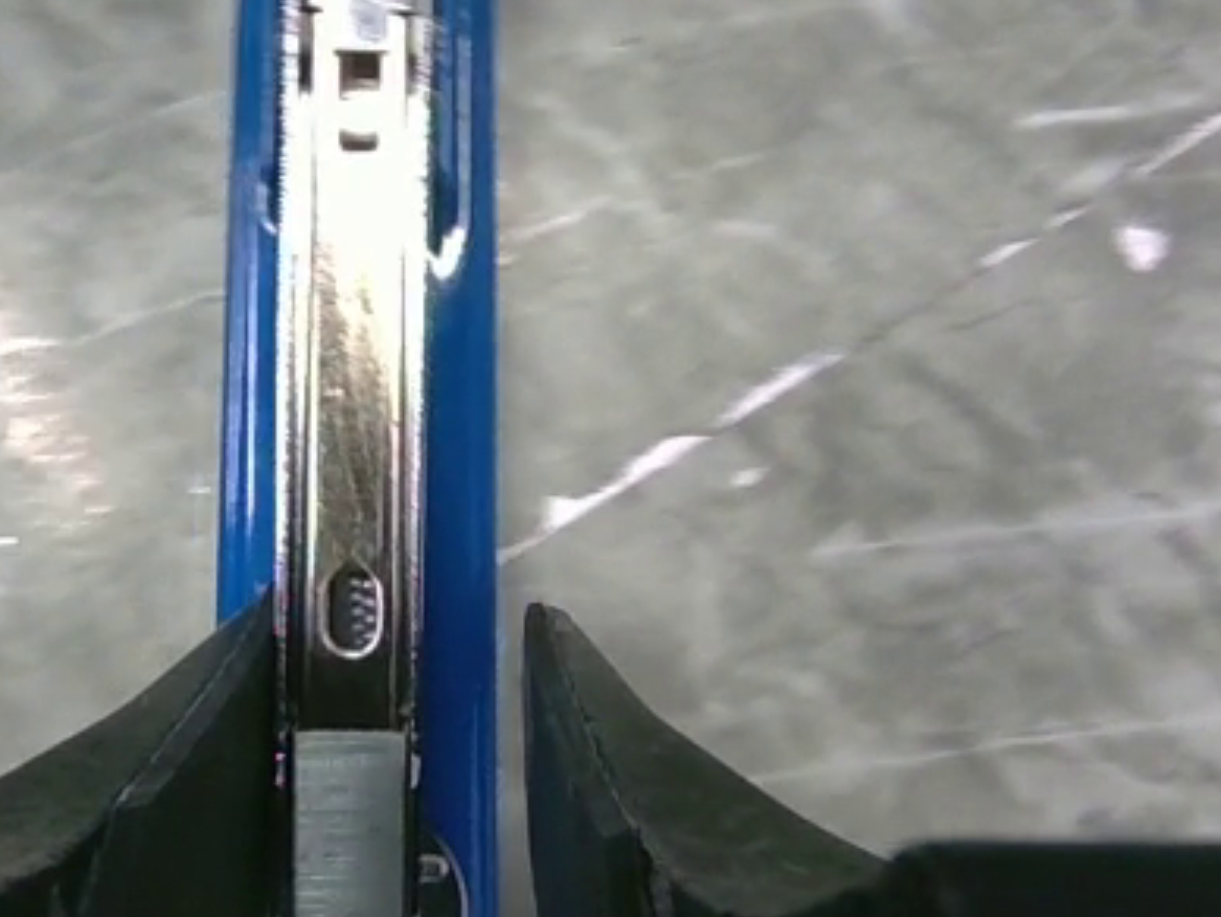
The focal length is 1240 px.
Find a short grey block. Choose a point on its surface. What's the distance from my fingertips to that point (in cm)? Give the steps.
Where the fingertips would meet: at (402, 640), depth: about 14.9 cm
Short grey block: at (346, 846), depth: about 13.3 cm
Forward = object depth - fingertip depth = 13.3 - 14.9 = -1.6 cm
Right of the fingertips: about -0.5 cm
Down from the fingertips: about 2.0 cm
Straight-line distance = sqrt(forward^2 + right^2 + down^2) = sqrt((-1.6)^2 + (-0.5)^2 + 2.0^2) = 2.6 cm
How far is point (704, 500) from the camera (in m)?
0.16
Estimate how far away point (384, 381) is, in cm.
13.7
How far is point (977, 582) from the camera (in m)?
0.16
